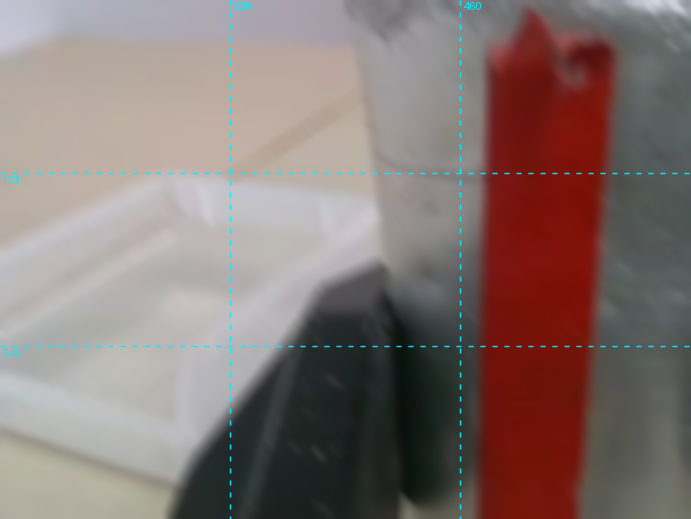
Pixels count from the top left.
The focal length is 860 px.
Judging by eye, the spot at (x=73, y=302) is 12 inches from the camera.
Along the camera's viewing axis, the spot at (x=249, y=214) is 13 inches out.
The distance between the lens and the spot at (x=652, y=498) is 3 inches.
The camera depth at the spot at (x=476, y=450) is 3 inches.
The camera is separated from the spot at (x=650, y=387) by 3 inches.
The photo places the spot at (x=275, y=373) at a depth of 3 inches.
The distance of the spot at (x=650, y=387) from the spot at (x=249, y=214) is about 10 inches.
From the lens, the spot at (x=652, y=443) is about 3 inches away.
